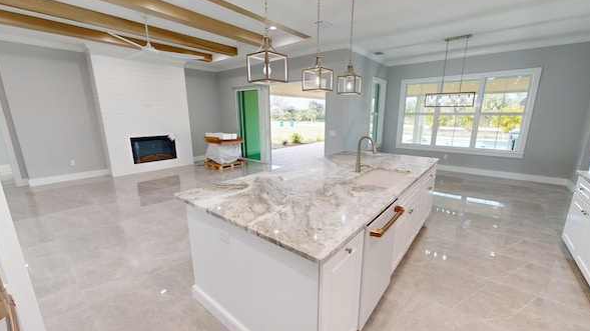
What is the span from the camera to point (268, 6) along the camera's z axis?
3.17 meters

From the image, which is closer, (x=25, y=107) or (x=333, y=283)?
(x=333, y=283)

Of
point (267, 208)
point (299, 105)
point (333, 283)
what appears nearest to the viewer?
point (333, 283)

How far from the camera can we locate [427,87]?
19.8ft

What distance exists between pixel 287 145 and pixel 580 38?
8918 millimetres

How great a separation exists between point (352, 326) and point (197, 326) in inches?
41.9

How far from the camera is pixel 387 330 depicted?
64.0 inches

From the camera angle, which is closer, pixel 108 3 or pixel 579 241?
pixel 579 241

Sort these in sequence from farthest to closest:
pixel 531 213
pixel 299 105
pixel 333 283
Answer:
pixel 299 105, pixel 531 213, pixel 333 283

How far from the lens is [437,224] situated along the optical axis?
3.14 metres

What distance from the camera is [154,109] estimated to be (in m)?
5.99

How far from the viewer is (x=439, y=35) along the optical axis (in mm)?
4214

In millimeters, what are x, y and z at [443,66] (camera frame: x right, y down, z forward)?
(3482, -2317, 5637)

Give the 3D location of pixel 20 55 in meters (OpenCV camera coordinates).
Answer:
(-4.90, -1.97, 4.50)

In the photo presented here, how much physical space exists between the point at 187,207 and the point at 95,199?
11.4ft

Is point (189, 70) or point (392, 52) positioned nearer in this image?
point (392, 52)

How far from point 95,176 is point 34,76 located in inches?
84.1

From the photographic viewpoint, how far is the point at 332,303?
47.1 inches

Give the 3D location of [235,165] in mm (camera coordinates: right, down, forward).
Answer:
(-1552, 6, 6490)

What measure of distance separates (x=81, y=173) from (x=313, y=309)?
250 inches

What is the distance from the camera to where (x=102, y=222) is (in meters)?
3.26

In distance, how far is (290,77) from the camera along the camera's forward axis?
18.4 feet

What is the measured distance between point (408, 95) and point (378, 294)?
5857 mm
